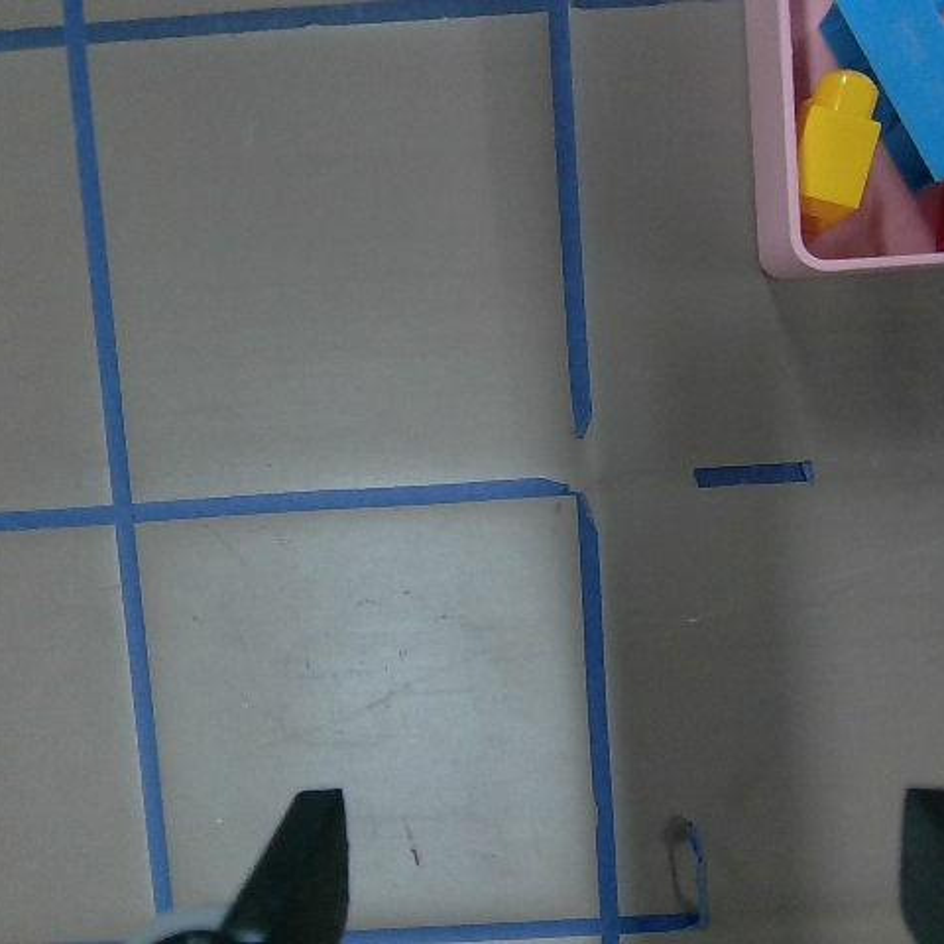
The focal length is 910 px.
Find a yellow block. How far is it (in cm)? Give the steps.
Pixel: (840, 128)
Opposite edges: (839, 71), (839, 221)
Apparent size = 221 - 71 = 150 px
Physical size: about 6.6 cm
Depth = focal length * physical size / apparent size = 910 * 6.6 / 150 = 40.0 cm
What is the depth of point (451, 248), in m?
0.46
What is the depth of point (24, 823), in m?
0.49
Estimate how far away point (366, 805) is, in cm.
49.0
